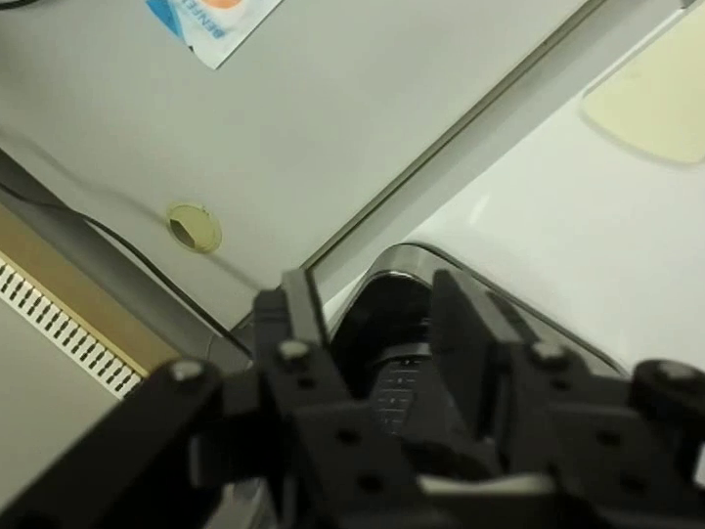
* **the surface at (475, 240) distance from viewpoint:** 54.1 centimeters
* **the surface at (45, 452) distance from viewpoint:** 69.4 centimeters
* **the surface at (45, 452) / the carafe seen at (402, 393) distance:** 40.8 centimeters
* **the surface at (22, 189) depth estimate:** 96.5 centimeters
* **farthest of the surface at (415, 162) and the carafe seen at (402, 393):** the surface at (415, 162)
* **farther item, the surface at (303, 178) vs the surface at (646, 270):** the surface at (303, 178)
